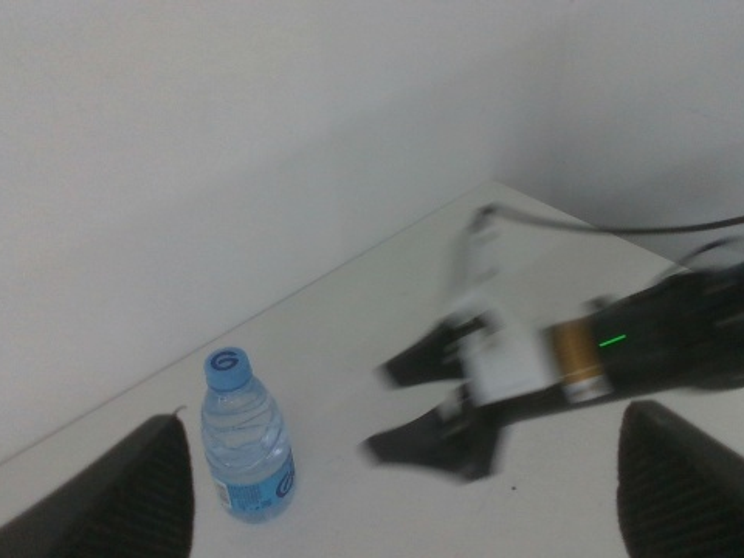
Along the direction of approach, how far does the bottle lie ahead of the tips? Answer: Approximately 12.8 inches
Measure the sideways offset of the bottle from the jaws. Answer: 3.9 inches to the left
